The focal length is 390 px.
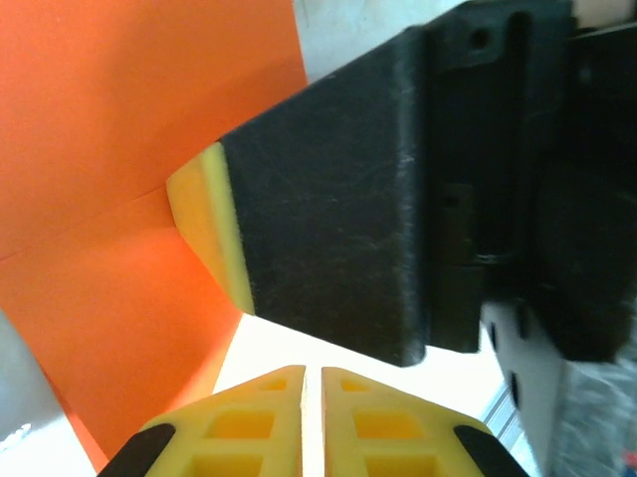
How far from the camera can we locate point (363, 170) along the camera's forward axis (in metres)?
0.061

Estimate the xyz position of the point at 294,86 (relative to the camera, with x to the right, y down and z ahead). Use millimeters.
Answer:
(-6, -48, 122)

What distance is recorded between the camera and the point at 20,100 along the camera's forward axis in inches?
3.14

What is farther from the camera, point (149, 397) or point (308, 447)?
point (308, 447)

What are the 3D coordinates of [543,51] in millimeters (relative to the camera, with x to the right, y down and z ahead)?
(32, -26, 53)

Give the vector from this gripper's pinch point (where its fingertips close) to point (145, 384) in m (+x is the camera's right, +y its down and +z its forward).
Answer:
(-0.046, 0.005, 0.013)

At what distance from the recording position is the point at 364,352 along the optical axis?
7.4 centimetres

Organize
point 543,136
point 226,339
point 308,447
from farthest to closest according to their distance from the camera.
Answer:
point 308,447 → point 226,339 → point 543,136

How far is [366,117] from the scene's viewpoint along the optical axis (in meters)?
0.058

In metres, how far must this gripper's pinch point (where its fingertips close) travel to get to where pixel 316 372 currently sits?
0.056

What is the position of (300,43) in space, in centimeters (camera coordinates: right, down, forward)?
(-0.4, -6.1, 12.0)

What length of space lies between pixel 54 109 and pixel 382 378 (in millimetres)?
156

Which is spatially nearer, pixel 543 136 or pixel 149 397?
pixel 543 136

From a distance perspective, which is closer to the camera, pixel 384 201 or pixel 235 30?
pixel 384 201

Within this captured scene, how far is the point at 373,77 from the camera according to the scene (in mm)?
56

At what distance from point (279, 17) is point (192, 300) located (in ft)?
0.283

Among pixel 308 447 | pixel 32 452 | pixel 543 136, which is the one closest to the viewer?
pixel 543 136

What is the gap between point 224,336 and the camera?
0.120 meters

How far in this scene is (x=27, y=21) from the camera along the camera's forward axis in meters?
0.078

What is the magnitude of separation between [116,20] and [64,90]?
0.020 meters

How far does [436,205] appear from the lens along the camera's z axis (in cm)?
6.5

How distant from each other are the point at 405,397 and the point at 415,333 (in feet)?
0.042

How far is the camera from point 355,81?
56 mm

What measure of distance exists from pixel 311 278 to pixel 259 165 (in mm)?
22

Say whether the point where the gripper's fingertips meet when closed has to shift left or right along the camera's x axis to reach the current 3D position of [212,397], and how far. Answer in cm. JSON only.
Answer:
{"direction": "left", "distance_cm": 1.9}

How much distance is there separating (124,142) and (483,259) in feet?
0.274

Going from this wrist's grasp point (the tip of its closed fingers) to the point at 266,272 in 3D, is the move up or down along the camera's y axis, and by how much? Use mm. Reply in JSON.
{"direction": "up", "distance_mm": 29}
